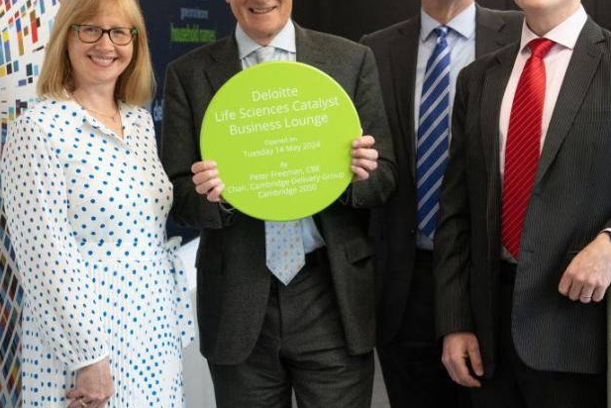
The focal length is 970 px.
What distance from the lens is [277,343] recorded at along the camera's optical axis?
7.75 feet

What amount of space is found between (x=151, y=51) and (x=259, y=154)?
1353 millimetres

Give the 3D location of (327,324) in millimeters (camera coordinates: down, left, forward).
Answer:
(290, -52, 2358)

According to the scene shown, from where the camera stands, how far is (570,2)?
7.11 ft

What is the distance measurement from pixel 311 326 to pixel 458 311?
0.35m

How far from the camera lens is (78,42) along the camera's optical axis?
217 centimetres

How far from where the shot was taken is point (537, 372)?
2.16 meters

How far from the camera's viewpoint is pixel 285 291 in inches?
91.9

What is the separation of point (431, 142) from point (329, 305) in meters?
0.58

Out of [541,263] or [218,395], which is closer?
[541,263]

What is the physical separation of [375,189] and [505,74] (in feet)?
1.32

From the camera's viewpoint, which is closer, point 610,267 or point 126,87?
point 610,267

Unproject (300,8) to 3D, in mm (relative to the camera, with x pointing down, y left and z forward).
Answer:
(-1225, 31, 6048)

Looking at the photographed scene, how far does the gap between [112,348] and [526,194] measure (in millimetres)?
980

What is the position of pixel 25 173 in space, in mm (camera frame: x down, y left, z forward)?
(-63, 591, 2029)

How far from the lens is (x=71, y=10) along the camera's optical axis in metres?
2.18

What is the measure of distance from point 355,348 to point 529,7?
2.93 ft

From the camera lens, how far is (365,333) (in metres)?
2.38

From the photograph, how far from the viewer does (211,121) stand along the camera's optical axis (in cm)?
222

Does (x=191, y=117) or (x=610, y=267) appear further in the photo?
(x=191, y=117)

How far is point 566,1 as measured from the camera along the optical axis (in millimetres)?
2159
